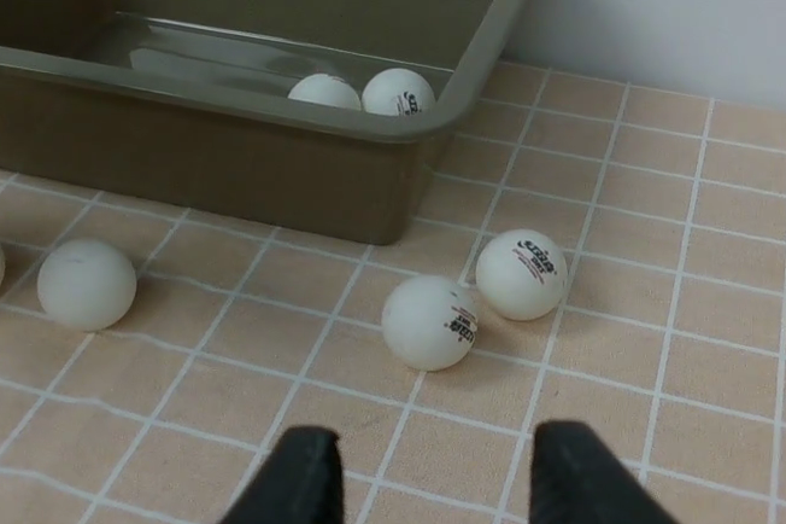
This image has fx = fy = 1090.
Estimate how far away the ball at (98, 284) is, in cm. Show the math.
Real size ≈ 4.1 cm
Edges: (37, 284), (136, 284)
Apparent size = 136 - 37 = 99 px
Distance from the camera = focal length × real size / apparent size = 1090 × 4.1 / 99 = 45.1 cm
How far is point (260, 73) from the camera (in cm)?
65.1
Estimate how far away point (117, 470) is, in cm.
42.2
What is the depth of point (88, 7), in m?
0.689
